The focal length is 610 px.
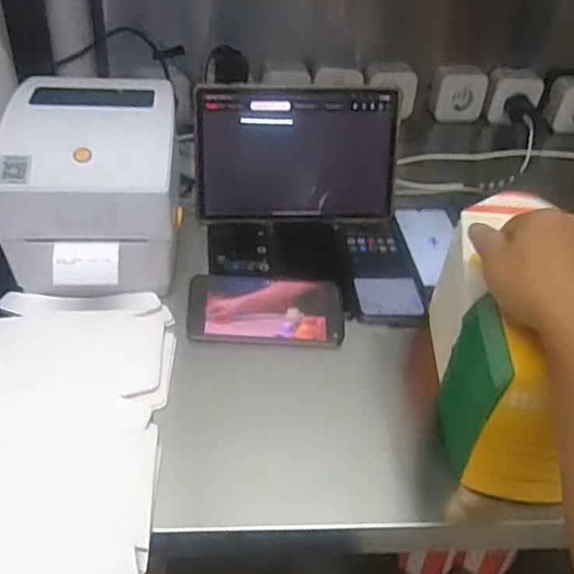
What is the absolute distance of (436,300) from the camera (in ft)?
2.16

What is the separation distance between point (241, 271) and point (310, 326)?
0.12 meters

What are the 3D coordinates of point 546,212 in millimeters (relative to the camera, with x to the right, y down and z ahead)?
(194, -55, 465)

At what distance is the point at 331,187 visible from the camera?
78.2cm

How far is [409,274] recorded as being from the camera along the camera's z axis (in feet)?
2.36

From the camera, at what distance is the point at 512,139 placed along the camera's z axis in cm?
108.1

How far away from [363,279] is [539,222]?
27.2cm

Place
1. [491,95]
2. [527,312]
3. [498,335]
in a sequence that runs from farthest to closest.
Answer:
[491,95] > [498,335] > [527,312]

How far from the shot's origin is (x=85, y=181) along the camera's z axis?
57.1 centimetres

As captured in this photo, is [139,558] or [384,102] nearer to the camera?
[139,558]

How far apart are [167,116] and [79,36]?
15.34 inches

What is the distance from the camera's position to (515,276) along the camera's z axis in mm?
442

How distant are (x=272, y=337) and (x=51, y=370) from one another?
223 mm

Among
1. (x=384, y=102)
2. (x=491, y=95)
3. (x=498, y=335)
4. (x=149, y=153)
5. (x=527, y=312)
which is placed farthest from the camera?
(x=491, y=95)

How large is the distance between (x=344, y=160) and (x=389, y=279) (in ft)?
0.56

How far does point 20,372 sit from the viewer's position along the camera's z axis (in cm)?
57.9

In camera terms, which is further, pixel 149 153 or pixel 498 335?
pixel 149 153

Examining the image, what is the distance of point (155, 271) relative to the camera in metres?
0.62

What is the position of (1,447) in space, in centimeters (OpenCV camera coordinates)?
(-25.0, 14.0, 51.7)

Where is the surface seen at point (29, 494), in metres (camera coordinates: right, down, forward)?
(-0.216, 0.174, 0.498)

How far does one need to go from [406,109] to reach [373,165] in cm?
29.1

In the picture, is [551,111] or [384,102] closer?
[384,102]

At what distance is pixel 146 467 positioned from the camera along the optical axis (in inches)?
19.93
